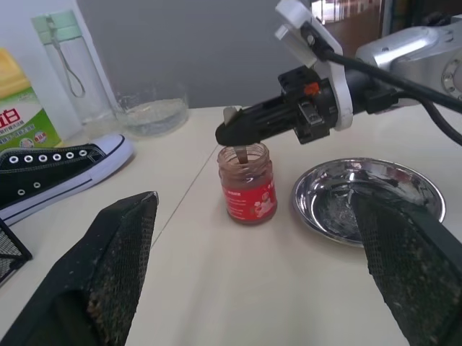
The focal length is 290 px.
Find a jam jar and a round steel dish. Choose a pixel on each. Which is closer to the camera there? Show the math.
Jam jar: at (246, 166), depth ≈ 26.7 cm
Round steel dish: at (321, 192), depth ≈ 31.8 cm
Compare the depths: 26.7 < 31.8
Closer: jam jar
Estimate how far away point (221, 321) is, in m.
0.23
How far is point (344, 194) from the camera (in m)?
0.31
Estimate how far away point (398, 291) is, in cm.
7.4
